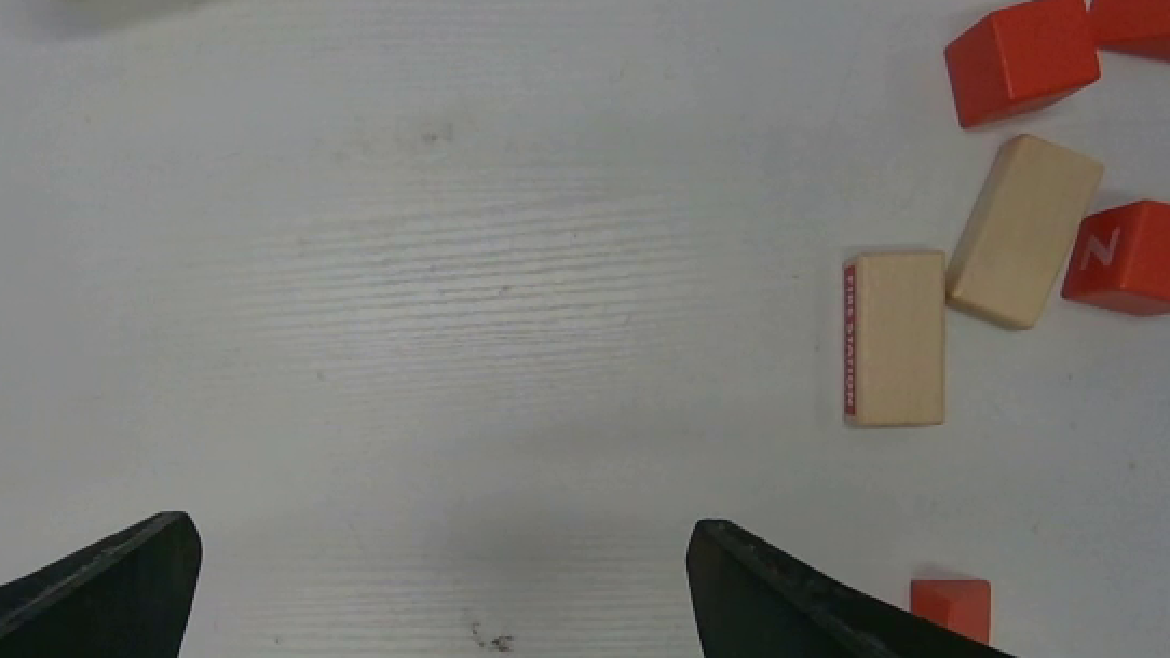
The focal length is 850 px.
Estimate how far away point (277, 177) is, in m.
0.310
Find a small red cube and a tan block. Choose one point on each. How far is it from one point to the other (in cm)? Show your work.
Small red cube: at (1026, 57), depth ≈ 26.3 cm
Tan block: at (1039, 188), depth ≈ 28.0 cm
Difference across the image ≈ 4.0 cm
Depth difference = 28.0 - 26.3 = 1.7 cm
Straight-line distance = √(difference across the image² + depth difference²) = √(4.0² + 1.7²) = 4.3 cm
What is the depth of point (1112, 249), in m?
0.273
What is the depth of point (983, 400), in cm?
29.8
